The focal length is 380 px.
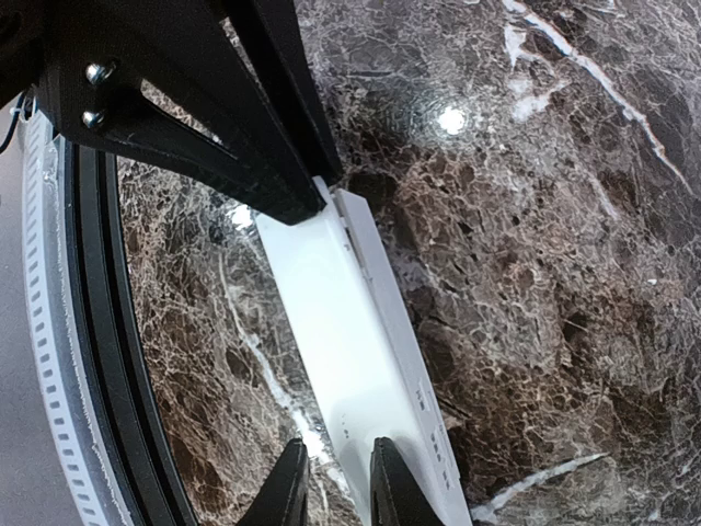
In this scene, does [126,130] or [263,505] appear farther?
[126,130]

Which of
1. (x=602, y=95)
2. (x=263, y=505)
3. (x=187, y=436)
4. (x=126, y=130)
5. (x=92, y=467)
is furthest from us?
(x=92, y=467)

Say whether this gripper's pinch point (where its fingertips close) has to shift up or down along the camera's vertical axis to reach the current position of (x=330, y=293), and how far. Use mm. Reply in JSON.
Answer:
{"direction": "up", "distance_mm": 44}

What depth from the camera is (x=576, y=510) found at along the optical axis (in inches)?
3.78

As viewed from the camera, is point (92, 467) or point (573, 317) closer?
point (573, 317)

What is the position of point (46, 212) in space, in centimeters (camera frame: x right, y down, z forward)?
(-20.4, -3.6, 20.5)

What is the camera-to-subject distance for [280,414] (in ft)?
0.448

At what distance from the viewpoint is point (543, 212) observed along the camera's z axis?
0.111 meters

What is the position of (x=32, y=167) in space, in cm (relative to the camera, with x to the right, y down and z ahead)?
(-24.4, -7.7, 22.2)

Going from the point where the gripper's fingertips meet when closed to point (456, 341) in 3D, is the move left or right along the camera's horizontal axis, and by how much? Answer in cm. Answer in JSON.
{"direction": "right", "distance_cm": 3.8}

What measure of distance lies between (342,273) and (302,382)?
0.187 feet

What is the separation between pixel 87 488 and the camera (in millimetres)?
176

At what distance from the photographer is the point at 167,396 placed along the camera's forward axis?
6.18 inches

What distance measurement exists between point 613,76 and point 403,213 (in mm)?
99

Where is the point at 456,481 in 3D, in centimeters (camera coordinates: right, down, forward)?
(3.8, 7.1, 10.5)

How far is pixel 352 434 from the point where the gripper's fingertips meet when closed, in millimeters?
7

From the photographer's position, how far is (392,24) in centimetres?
13.4

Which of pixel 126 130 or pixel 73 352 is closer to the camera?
pixel 126 130

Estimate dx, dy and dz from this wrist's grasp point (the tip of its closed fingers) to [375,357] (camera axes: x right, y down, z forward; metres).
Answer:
(0.009, -0.028, 0.002)

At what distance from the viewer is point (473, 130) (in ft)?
0.395

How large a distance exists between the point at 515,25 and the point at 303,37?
0.091m

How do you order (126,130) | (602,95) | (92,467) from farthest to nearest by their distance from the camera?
(92,467), (602,95), (126,130)

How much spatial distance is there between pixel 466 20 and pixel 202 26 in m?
0.115

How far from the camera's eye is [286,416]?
0.136 meters

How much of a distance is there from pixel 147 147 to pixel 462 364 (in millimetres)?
114

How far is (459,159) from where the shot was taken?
4.78 inches

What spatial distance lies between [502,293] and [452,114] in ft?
0.212
